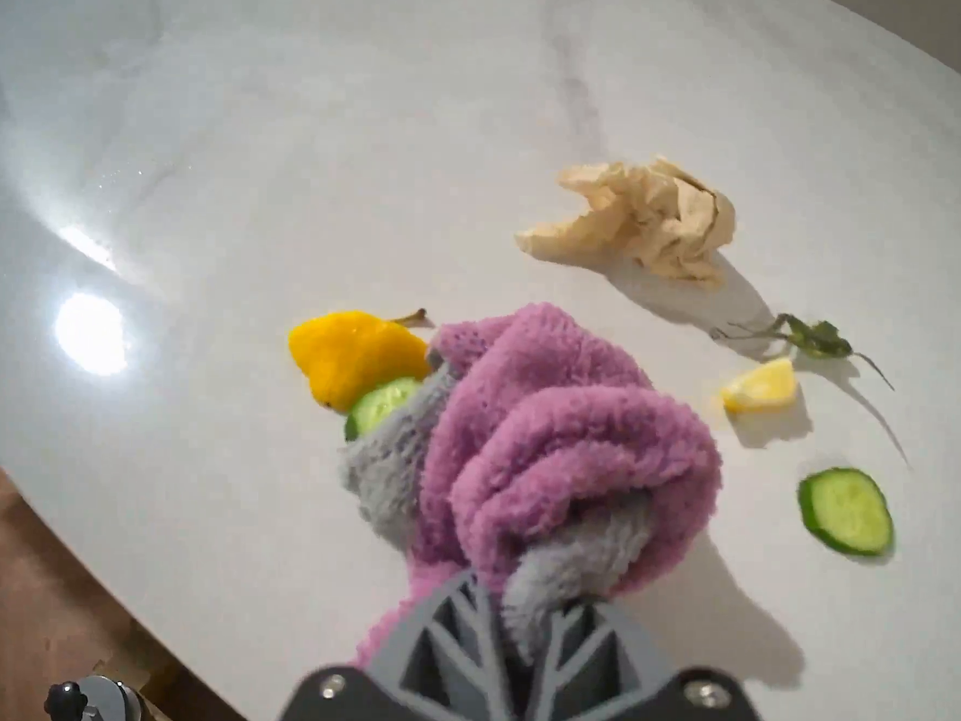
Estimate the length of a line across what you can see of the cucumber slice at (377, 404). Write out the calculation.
True size ≈ 2.1 cm
Opposite edges: (345, 434), (409, 376)
Size in pixels = √((409 − 345)² + (434 − 376)²) = 86 px
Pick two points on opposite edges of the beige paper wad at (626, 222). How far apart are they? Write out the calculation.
True size ≈ 3.1 cm
Opposite edges: (621, 258), (636, 164)
Size in pixels = √((636 − 621)² + (258 − 164)²) = 95 px
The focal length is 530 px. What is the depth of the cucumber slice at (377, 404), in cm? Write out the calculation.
Depth = focal length × true size ÷ size in pixels = 530 × 2.1 ÷ 86 = 12.9 cm
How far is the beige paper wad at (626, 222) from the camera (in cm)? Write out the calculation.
Depth = focal length × true size ÷ size in pixels = 530 × 3.1 ÷ 95 = 17.3 cm
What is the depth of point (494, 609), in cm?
9.5
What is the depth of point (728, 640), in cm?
12.1
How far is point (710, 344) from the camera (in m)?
0.172
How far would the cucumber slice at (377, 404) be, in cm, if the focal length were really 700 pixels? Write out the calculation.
Depth = focal length × true size ÷ size in pixels = 700 × 2.1 ÷ 86 = 17.1 cm
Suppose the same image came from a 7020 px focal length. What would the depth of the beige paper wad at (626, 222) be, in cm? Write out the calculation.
Depth = focal length × true size ÷ size in pixels = 7020 × 3.1 ÷ 95 = 229.1 cm
